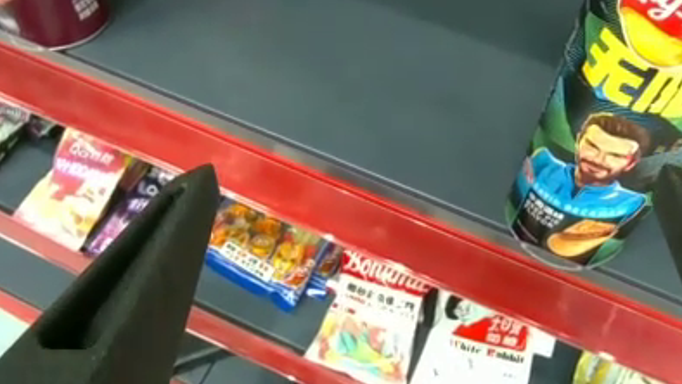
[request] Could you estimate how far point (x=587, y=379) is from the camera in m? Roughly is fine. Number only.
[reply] 0.65
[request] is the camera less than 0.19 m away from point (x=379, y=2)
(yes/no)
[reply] no
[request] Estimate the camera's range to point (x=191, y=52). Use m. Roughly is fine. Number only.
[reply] 0.38
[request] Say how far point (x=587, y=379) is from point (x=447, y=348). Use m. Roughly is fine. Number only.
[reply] 0.17
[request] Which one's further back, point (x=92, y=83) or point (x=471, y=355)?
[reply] point (x=471, y=355)
